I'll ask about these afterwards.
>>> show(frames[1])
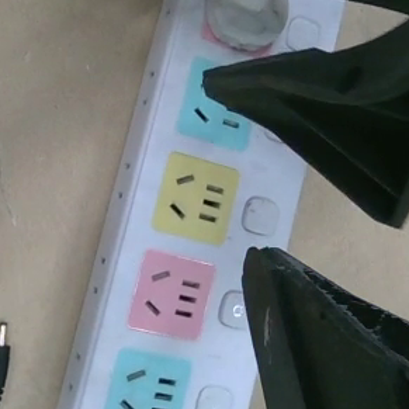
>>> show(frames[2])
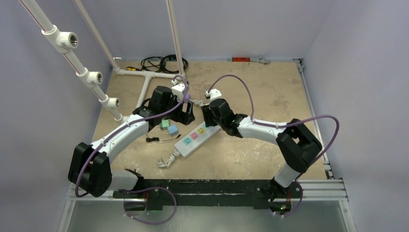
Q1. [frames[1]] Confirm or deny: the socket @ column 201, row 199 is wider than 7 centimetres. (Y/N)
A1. N

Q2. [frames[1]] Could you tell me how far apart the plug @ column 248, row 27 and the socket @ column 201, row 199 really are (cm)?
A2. 7.4 centimetres

